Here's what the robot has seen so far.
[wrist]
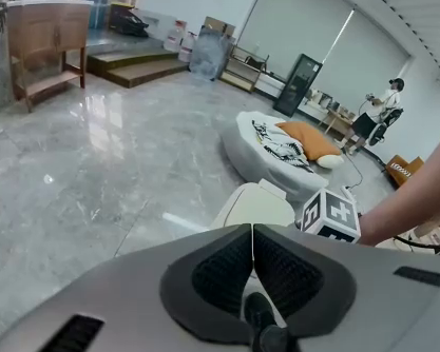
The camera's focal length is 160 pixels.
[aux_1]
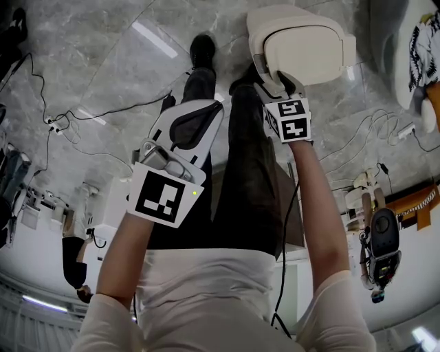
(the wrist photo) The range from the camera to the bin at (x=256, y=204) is 0.45 metres.
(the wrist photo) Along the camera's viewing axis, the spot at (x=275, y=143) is 1.07 metres out.
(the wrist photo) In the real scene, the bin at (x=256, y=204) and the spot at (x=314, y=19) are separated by 3.43 metres, point to point.
